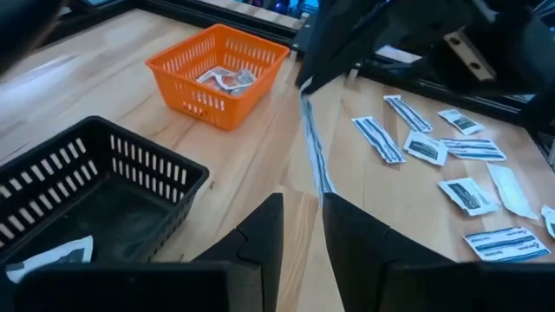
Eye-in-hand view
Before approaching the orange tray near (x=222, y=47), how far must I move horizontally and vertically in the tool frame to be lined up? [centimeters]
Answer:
left 9.6 cm; up 6.9 cm
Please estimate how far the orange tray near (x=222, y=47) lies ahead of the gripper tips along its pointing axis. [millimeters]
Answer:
348 mm
